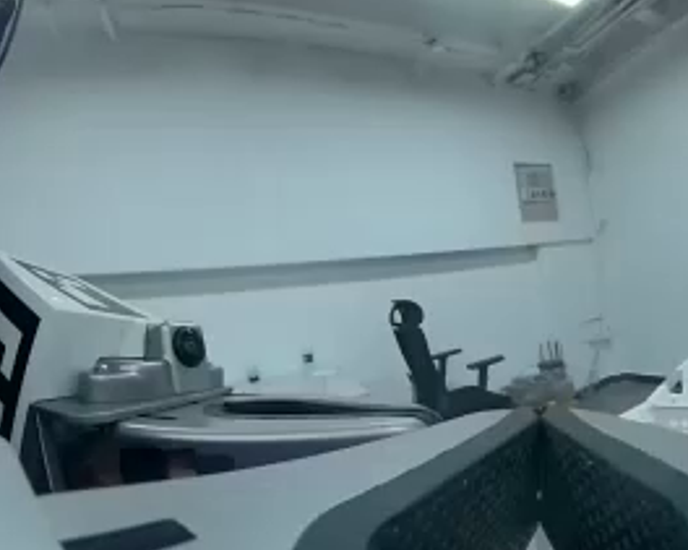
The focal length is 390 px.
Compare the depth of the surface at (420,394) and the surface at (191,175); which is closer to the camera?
the surface at (420,394)
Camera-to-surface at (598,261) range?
about 3.27 metres
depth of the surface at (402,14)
about 2.65 metres
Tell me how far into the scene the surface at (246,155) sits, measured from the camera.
about 2.87 metres
